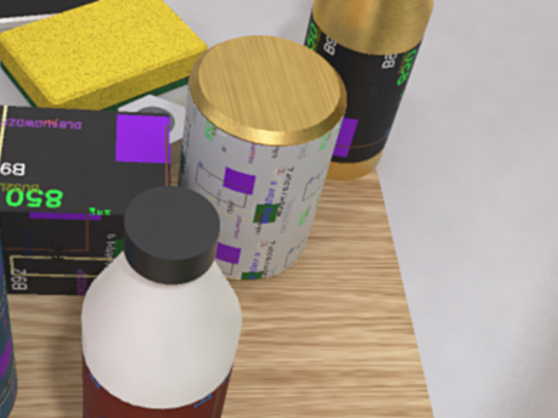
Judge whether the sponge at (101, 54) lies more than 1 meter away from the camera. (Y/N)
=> N.
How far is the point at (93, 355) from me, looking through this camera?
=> About 0.313 meters.
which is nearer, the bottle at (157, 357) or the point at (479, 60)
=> The bottle at (157, 357).
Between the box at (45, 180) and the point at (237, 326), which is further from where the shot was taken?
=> The box at (45, 180).
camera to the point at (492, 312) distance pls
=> About 0.502 meters.
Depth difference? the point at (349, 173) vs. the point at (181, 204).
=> About 0.251 meters.
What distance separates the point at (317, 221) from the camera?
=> About 0.522 meters.
